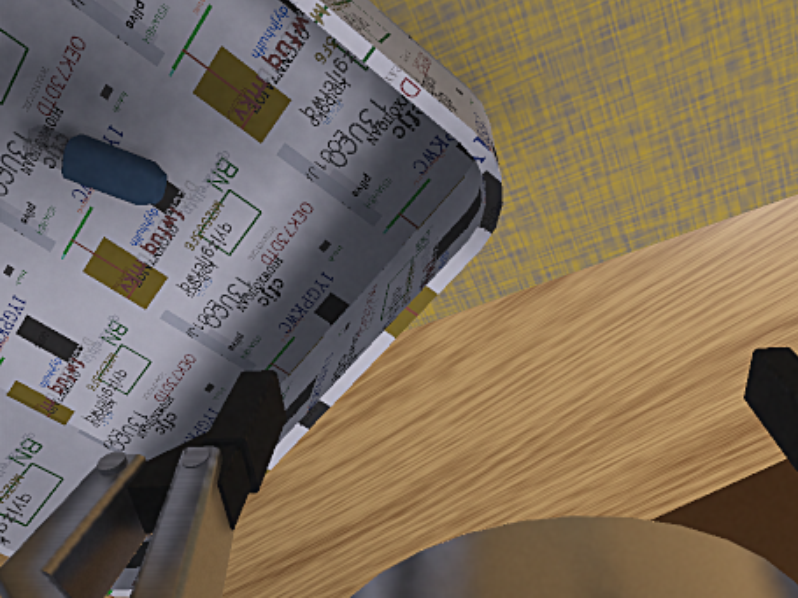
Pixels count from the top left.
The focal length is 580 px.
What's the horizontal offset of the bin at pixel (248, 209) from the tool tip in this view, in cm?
Close to 9.8 cm to the left.

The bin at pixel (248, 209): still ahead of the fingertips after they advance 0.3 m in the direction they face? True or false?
false

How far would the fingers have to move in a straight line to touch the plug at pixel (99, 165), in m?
Close to 0.184 m.

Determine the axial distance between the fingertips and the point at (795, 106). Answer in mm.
About 120 mm, forward only.

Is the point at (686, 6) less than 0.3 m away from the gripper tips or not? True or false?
true

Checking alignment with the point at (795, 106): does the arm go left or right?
The point at (795, 106)? right.

